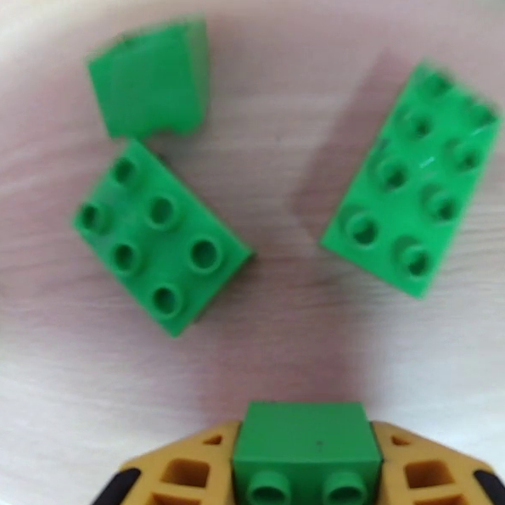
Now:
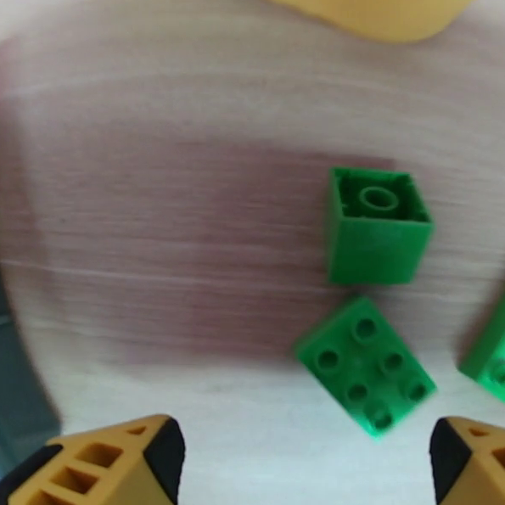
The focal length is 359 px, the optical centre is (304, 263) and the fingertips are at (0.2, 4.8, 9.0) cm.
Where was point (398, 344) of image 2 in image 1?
[167, 186]
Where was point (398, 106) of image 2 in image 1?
out of view
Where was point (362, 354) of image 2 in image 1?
[130, 208]
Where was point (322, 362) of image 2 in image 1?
[87, 222]
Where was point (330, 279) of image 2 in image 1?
[109, 134]
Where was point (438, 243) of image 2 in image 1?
[259, 82]
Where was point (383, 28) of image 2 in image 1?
out of view
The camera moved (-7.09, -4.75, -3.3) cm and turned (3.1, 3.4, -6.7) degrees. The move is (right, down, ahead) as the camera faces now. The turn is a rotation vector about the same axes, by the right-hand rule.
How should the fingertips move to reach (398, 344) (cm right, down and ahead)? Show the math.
In image 1: (167, 186)
Lens distortion: small
With the camera's turn undone = (167, 186) rotated by (-3.1, -3.4, 6.7) degrees = (153, 188)
Parallax in x = 153 - 398 = -245 px
Pixels from centre = 153 - 304 = -151 px
Depth = (focal length · move right - pixels from centre · move ahead) / parallax = (359 · (-7.09) - (-151) · (-3.3)) / (-245) = (-2545.31 - 498.3) / (-245) = -3043.61 / (-245) = 12.4 cm
Right of the camera ≈ 3.4 cm
Down from the camera ≈ 2.9 cm
From the fingertips = (right, down, depth) - fingertips = (3.4, 2.9, 12.4) - (0.2, 4.8, 9.0) = (3.2, -1.9, 3.4) cm
If I closed now, would that point be between the fingertips? no
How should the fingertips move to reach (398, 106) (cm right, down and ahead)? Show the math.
In image 1: out of view, so can't triangulate
Estimated depth ≈ 13.8 cm
Right of the camera ≈ 4.0 cm
Down from the camera ≈ -6.7 cm
From the fingertips = (right, down, depth) - fingertips = (4.0, -6.7, 13.8) - (0.2, 4.8, 9.0) = (3.8, -11.5, 4.8) cm
If I closed now, would that point be between the fingertips? no
